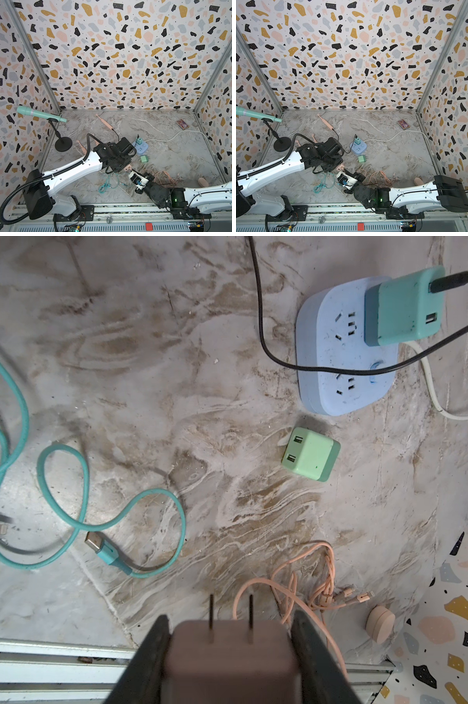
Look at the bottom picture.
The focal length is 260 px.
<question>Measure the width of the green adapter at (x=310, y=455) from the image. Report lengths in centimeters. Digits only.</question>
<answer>5.0</answer>
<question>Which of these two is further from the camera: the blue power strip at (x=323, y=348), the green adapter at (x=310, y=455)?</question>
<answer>green adapter</answer>
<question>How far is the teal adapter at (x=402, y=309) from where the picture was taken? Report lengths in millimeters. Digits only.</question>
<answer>190</answer>
